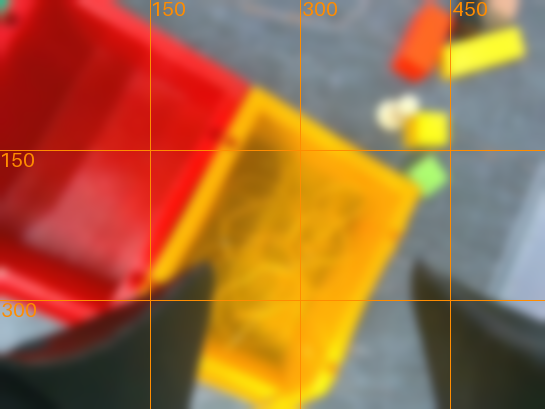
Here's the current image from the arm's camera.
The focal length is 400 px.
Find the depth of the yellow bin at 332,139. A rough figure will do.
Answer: 23 cm
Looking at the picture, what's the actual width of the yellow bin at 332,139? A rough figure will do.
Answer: 12 cm
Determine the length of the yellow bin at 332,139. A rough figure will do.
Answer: 18 cm
